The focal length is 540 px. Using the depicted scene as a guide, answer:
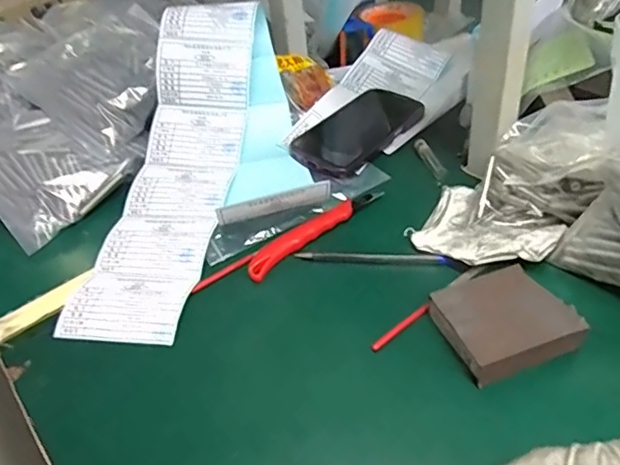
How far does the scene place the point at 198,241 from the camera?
48.8 cm

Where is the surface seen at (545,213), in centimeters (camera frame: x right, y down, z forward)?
(19.8, -1.6, 45.3)

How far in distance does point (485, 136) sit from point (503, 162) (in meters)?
0.036

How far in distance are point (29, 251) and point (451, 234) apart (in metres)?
0.400

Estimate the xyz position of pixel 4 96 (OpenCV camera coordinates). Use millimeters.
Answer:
(-358, -160, 630)

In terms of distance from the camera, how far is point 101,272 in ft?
1.568

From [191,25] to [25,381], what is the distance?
0.392m

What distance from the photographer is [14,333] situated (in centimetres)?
44.3

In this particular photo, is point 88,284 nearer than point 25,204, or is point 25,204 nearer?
point 88,284

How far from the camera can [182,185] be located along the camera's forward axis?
1.783ft

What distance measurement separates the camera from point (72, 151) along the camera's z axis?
56.2 cm

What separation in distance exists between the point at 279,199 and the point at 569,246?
23.7 cm

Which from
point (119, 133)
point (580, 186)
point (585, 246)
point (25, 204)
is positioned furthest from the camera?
point (119, 133)

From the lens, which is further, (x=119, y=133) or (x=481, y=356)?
(x=119, y=133)

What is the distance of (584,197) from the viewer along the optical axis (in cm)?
45.2

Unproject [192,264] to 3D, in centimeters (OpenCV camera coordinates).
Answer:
(-10.2, 2.8, 46.9)

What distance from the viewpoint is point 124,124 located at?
595 mm

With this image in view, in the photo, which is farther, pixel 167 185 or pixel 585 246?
pixel 167 185

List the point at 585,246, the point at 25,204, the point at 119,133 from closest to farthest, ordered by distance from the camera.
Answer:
1. the point at 585,246
2. the point at 25,204
3. the point at 119,133

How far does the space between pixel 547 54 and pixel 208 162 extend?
1.344 feet

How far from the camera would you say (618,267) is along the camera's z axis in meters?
0.396

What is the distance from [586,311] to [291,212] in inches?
10.39

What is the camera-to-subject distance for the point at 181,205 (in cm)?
52.6
